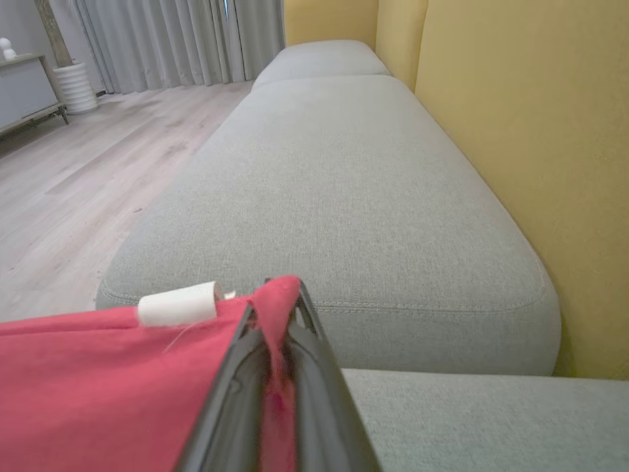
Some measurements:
<question>What's the distance from my viewpoint to the spot at pixel [315, 225]?</question>
<answer>The z-distance from the camera to the spot at pixel [315, 225] is 40.6 cm.</answer>
<question>Locate a yellow backrest and estimate the distance from the camera (cm).</question>
<answer>[576, 164], 38.9 cm</answer>
